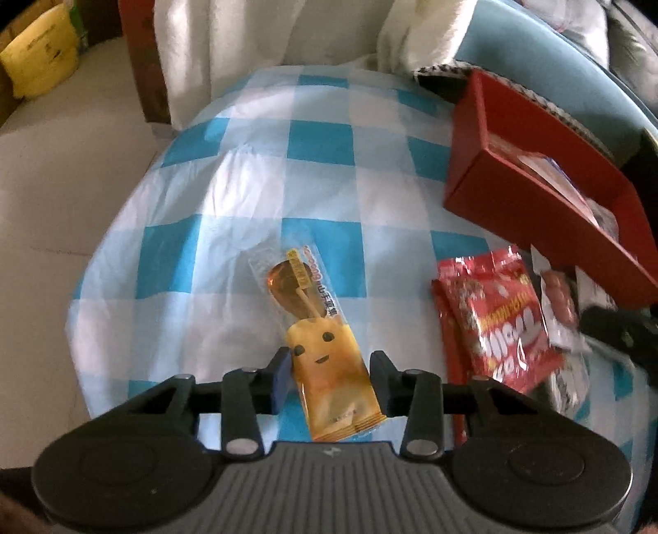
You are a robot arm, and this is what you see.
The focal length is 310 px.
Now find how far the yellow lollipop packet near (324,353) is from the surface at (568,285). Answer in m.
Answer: Approximately 0.230 meters
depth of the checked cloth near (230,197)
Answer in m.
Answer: Approximately 0.200 meters
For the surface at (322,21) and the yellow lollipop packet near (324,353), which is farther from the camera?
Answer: The surface at (322,21)
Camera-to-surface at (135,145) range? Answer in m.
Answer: Approximately 0.585 meters
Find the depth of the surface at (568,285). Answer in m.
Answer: Approximately 0.216 meters
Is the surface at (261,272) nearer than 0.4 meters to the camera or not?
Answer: Yes
